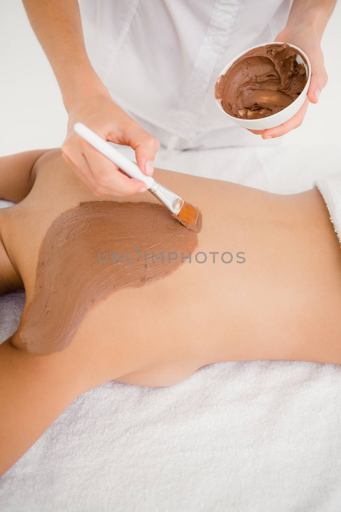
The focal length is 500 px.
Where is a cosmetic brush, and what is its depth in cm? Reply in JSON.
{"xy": [136, 173], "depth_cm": 59.1}
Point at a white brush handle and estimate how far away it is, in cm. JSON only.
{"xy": [112, 155], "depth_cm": 55.6}
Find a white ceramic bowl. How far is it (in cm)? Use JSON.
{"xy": [280, 114], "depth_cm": 65.9}
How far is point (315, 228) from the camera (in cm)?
74.7
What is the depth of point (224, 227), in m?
0.713
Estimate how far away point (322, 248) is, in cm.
72.8
